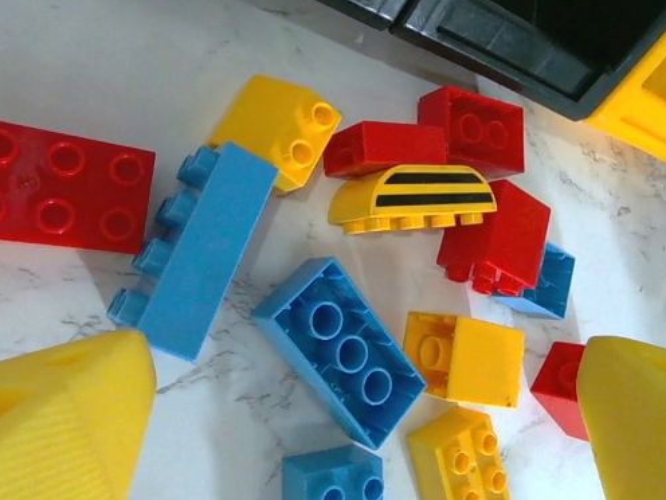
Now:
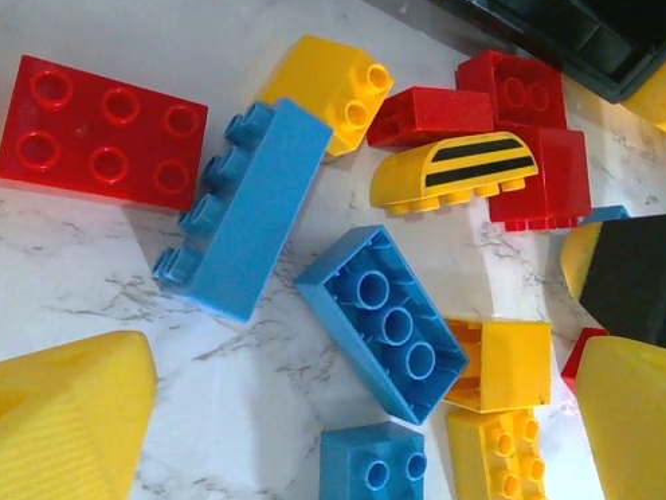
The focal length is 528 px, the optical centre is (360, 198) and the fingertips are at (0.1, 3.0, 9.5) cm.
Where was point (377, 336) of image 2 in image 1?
[333, 364]
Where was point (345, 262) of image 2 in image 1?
[298, 295]
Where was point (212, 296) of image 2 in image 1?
[158, 337]
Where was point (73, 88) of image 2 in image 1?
[18, 144]
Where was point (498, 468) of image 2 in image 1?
[459, 485]
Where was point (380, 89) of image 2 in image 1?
[326, 126]
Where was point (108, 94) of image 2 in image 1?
[53, 149]
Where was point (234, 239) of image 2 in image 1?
[180, 281]
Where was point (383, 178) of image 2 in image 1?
[339, 202]
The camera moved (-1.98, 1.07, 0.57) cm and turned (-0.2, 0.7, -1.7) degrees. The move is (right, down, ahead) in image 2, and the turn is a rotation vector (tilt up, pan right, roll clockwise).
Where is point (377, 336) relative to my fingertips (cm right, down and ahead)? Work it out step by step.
Match in image 1: (333, 364)
Lens distortion: small
Without the rotation = (333, 364) rotated by (0.2, -0.7, 1.7) degrees = (322, 361)
Disparity in x = 322 - 377 = -55 px
Pixels from centre = 322 - 360 = -38 px
Depth = (focal length * move right - pixels from centre * move ahead) / disparity = (528 * (-1.98) - (-38) * 0.57) / (-55) = (-1045.44 - (-21.66)) / (-55) = -1023.78 / (-55) = 18.6 cm
Right of the camera = (x - centre x) * depth / focal length = (377 - 360) * 18.6 / 528 = 0.6 cm
Down from the camera = (y - centre y) * depth / focal length = (336 - 198) * 18.6 / 528 = 4.9 cm
Offset = (right, down, depth) - fingertips = (0.6, 4.9, 18.6) - (0.1, 3.0, 9.5) = (0.5, 1.9, 9.1) cm
Between the fingers? no
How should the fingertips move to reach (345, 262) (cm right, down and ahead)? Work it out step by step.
Match in image 1: (298, 295)
Lens distortion: small
Without the rotation = (298, 295) rotated by (0.2, -0.7, 1.7) degrees = (289, 291)
Disparity in x = 289 - 345 = -56 px
Pixels from centre = 289 - 360 = -71 px
Depth = (focal length * move right - pixels from centre * move ahead) / disparity = (528 * (-1.98) - (-71) * 0.57) / (-56) = (-1045.44 - (-40.47)) / (-56) = -1004.97 / (-56) = 17.9 cm
Right of the camera = (x - centre x) * depth / focal length = (345 - 360) * 17.9 / 528 = -0.5 cm
Down from the camera = (y - centre y) * depth / focal length = (262 - 198) * 17.9 / 528 = 2.2 cm
Offset = (right, down, depth) - fingertips = (-0.5, 2.2, 17.9) - (0.1, 3.0, 9.5) = (-0.6, -0.8, 8.4) cm
Between the fingers? no
